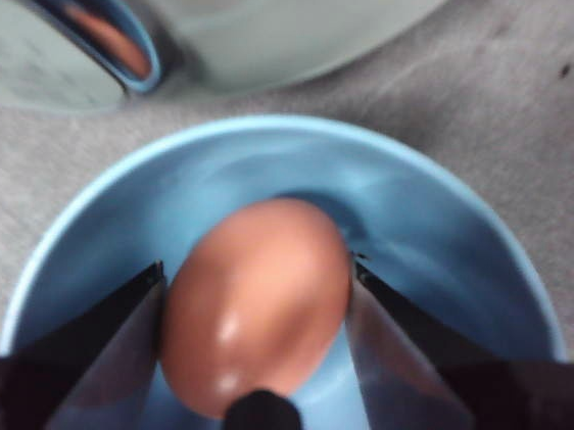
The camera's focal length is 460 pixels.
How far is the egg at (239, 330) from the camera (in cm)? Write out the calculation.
Physical span ≈ 5.6 cm
Opposite edges: (189, 407), (320, 210)
Apparent span = √((320 − 189)² + (407 − 210)²) = 237 px
Distance = focal length × physical span / apparent span = 460 × 5.6 / 237 = 10.9 cm
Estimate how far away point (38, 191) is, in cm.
16.5
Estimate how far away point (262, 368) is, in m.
0.099
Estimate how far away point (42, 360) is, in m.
0.078
